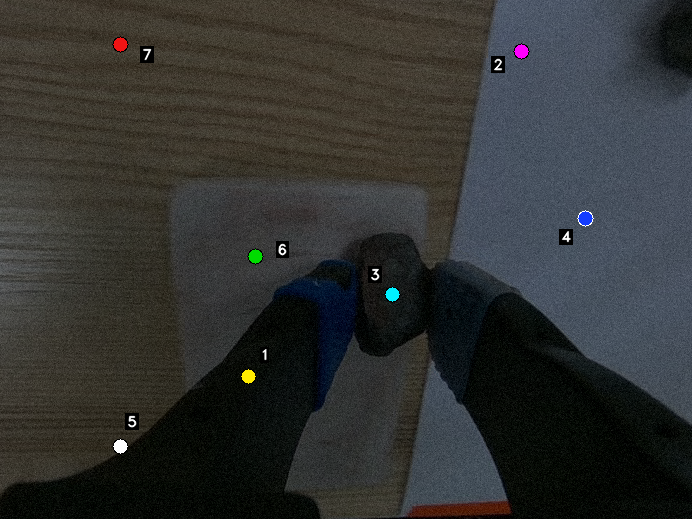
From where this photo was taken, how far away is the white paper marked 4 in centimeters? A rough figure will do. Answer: 13
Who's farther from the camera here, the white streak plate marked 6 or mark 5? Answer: mark 5
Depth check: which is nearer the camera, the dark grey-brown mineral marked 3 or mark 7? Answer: mark 7
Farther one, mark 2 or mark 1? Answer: mark 2
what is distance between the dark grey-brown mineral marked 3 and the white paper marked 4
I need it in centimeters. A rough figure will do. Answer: 6
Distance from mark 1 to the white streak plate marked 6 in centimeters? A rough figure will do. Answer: 4
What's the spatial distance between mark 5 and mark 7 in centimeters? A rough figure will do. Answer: 12
